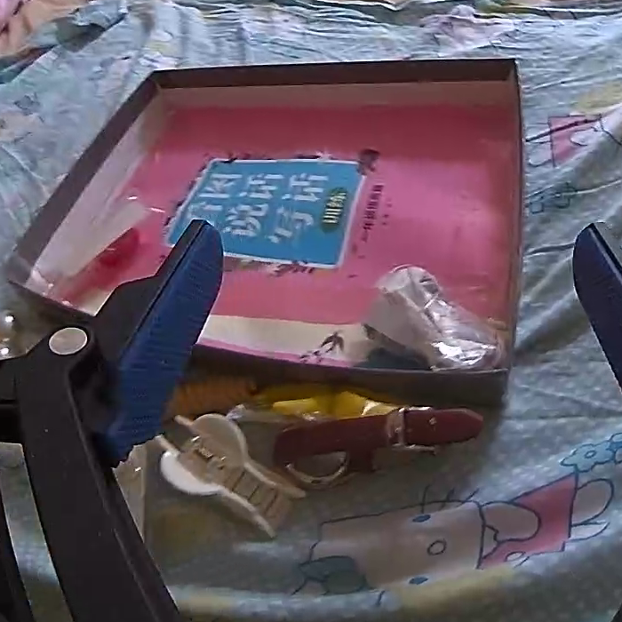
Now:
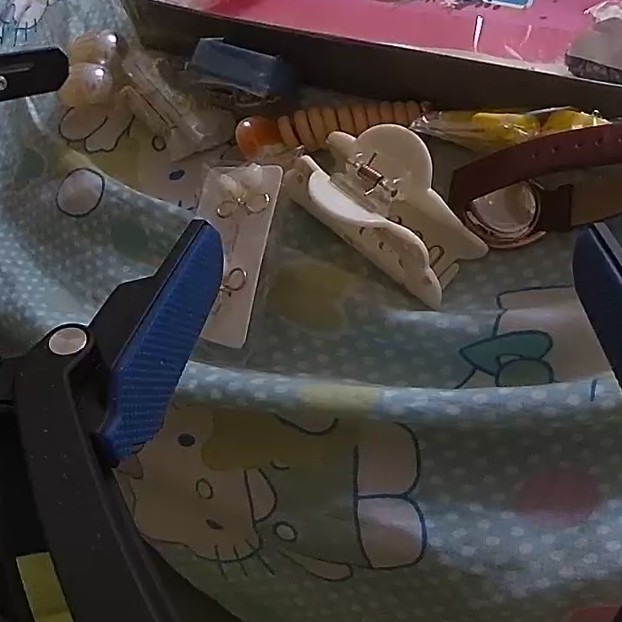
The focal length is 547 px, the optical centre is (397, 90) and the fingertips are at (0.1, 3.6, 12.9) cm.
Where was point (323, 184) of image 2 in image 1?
[172, 462]
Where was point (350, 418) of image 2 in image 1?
[219, 617]
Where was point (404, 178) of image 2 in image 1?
[228, 455]
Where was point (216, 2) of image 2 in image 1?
[86, 280]
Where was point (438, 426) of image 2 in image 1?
out of view
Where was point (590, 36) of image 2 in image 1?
[381, 306]
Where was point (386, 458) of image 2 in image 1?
out of view
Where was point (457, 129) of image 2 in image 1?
[262, 416]
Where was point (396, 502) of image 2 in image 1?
out of view
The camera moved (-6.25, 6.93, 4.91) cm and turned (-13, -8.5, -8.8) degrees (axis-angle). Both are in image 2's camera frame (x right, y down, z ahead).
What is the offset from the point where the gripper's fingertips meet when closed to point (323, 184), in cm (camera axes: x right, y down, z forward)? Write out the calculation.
In image 1: (172, 462)
Lens distortion: too large to triangulate
Depth ≈ 17.5 cm
Right of the camera = (x − centre x) × depth / focal length = (323 − 397) × 17.5 / 547 = -2.4 cm
Down from the camera = (y − centre y) × depth / focal length = (184 − 90) × 17.5 / 547 = 3.0 cm
From the fingertips = (right, down, depth) − fingertips = (-2.4, 3.0, 17.5) − (0.1, 3.6, 12.9) = (-2.5, -0.6, 4.6) cm
Would the fingertips close on that exact spot? no
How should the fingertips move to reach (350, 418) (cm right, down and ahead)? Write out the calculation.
In image 1: (219, 617)
Lens distortion: too large to triangulate
Depth ≈ 13.4 cm
Right of the camera ≈ -1.3 cm
Down from the camera ≈ 9.3 cm
From the fingertips = (right, down, depth) − fingertips = (-1.3, 9.3, 13.4) − (0.1, 3.6, 12.9) = (-1.4, 5.7, 0.5) cm
Would the fingertips close on that exact spot? no
